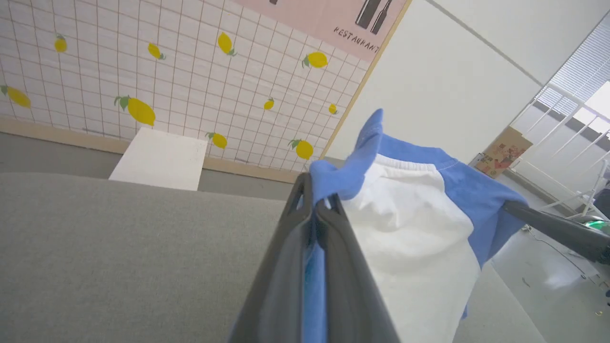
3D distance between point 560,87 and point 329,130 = 3690 mm
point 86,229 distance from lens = 291 mm
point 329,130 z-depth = 938 mm
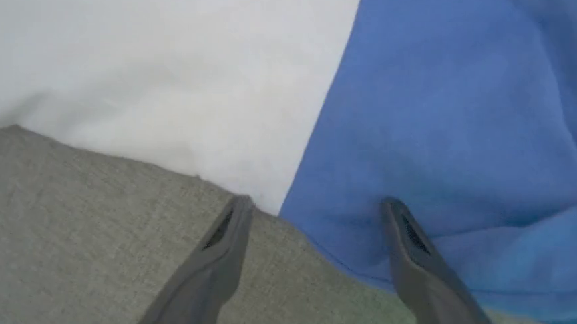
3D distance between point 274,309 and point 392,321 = 38 mm
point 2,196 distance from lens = 119 mm
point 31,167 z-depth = 121 mm
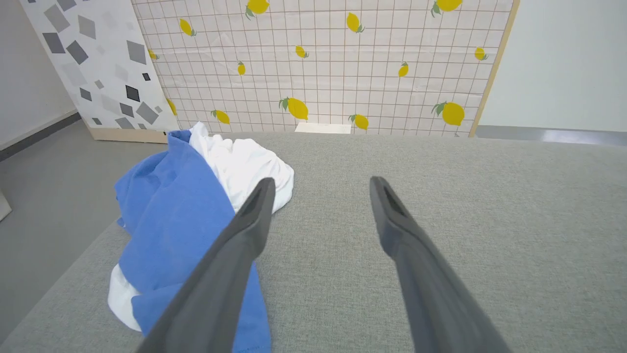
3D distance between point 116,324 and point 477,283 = 319 mm
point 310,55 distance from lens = 828 mm
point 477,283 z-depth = 203 mm
